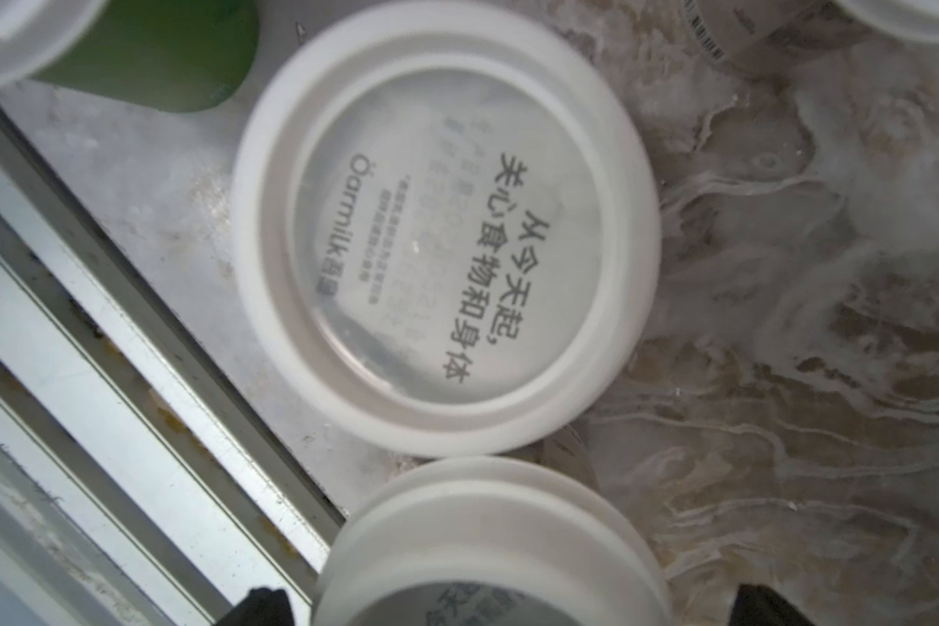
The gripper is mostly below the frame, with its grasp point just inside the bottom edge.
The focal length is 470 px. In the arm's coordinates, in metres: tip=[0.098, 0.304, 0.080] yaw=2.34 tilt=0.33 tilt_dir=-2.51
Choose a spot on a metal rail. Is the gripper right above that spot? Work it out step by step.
Metal rail: at (73, 375)
Where the gripper would land: (508, 473)
Offset right in the image ≈ -0.136 m
Offset up in the image ≈ 0.033 m
Image right, in the arm's axes = (cos(yaw), sin(yaw)) = (cos(2.34), sin(2.34)) = (-0.696, 0.718)
Image up, in the arm's axes = (-sin(yaw), cos(yaw)) = (-0.718, -0.696)
Move = offset right × image right + offset up × image up = -0.136 × (-0.696, 0.718) + 0.033 × (-0.718, -0.696) = (0.071, -0.121) m
Goal = tip + move = (0.098, 0.304) + (0.071, -0.121) = (0.169, 0.183) m
Length of the move = √(0.071² + (-0.121)²) = 0.140 m
Lined up (within 0.02 m)? 0.140 ≥ 0.02, so no
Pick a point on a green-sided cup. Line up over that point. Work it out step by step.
Green-sided cup: at (159, 22)
Where the gripper would land: (508, 473)
Offset right in the image ≈ -0.072 m
Offset up in the image ≈ 0.109 m
Image right, in the arm's axes = (cos(yaw), sin(yaw)) = (cos(2.34), sin(2.34)) = (-0.696, 0.718)
Image up, in the arm's axes = (-sin(yaw), cos(yaw)) = (-0.718, -0.696)
Move = offset right × image right + offset up × image up = -0.072 × (-0.696, 0.718) + 0.109 × (-0.718, -0.696) = (-0.028, -0.128) m
Goal = tip + move = (0.098, 0.304) + (-0.028, -0.128) = (0.070, 0.176) m
Length of the move = √((-0.028)² + (-0.128)²) = 0.131 m
Already lined up (within 0.02 m)? 0.131 ≥ 0.02, so no
